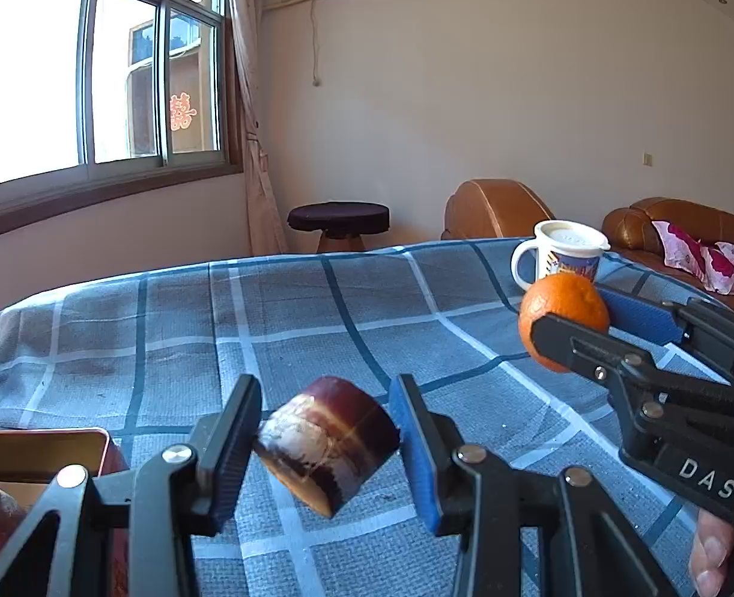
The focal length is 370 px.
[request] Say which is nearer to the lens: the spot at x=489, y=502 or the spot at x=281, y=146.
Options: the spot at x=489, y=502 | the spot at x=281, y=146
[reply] the spot at x=489, y=502
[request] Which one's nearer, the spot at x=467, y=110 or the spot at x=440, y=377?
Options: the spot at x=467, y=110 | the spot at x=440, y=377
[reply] the spot at x=440, y=377
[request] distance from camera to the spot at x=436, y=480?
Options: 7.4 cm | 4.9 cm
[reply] 7.4 cm
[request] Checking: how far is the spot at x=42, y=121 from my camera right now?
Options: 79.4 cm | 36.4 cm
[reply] 79.4 cm
